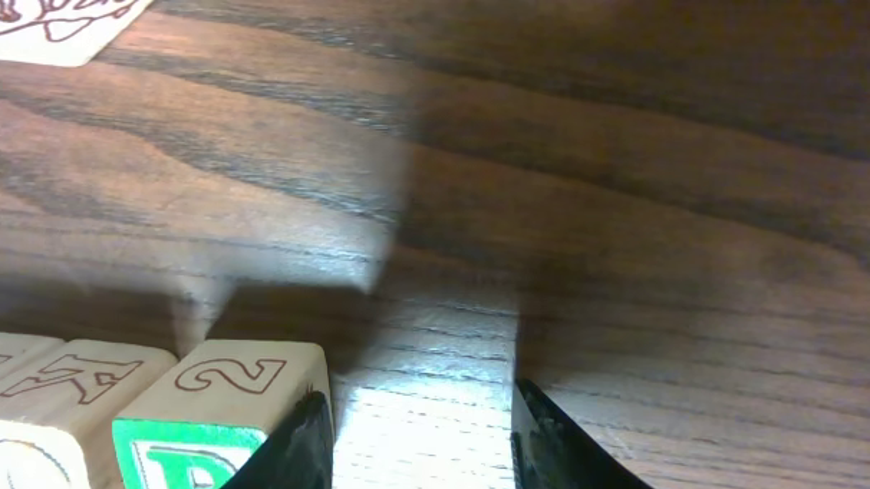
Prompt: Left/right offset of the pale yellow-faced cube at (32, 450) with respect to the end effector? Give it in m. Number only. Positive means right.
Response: -0.07

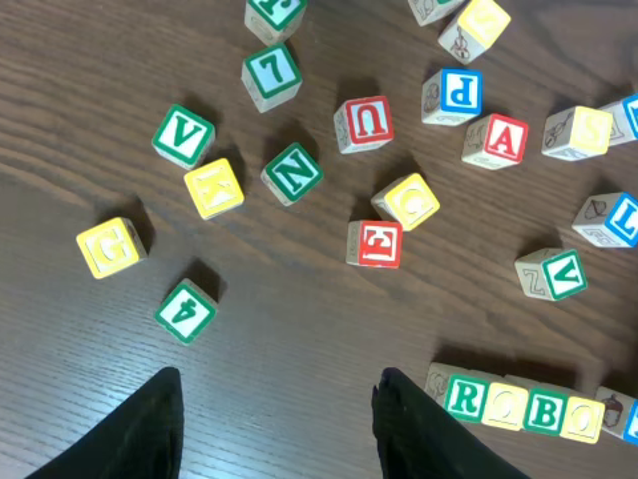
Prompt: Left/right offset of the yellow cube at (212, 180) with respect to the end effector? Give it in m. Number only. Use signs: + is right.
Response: -0.04

